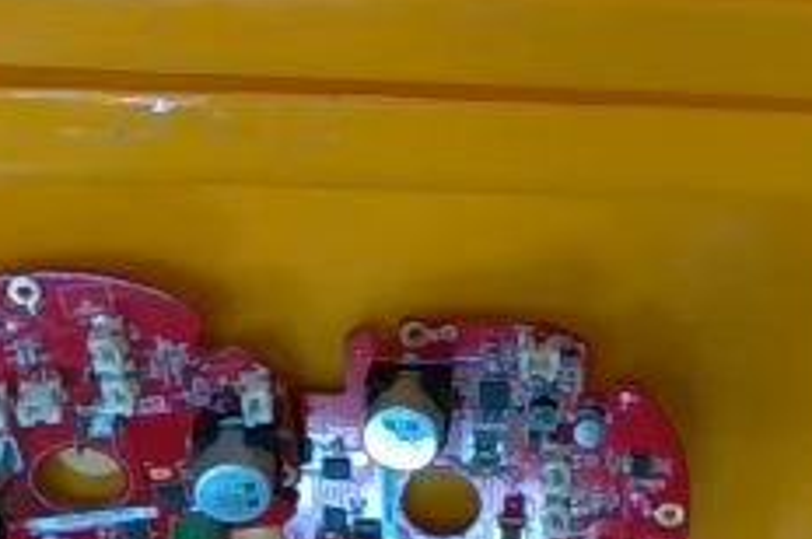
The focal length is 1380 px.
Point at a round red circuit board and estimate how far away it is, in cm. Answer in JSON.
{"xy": [575, 502], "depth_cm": 29.5}
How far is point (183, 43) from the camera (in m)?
0.199
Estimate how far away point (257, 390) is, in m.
0.277
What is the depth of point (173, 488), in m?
0.295
